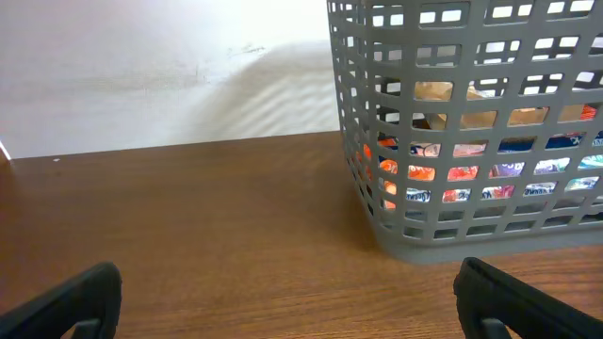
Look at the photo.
Prompt: Let me know the depth of the spot at pixel (553, 216). Give it in centimetres. Just the number.
Response: 27.5

Prompt: What distance separates the spot at pixel (26, 129) from the camera? Give it in centimetres. Just the number.
Response: 59.3

Prompt: Could you tell me how far apart the spot at pixel (188, 256) and the spot at pixel (82, 105) really are? Give it in centimetres. Just the number.
Response: 43.1

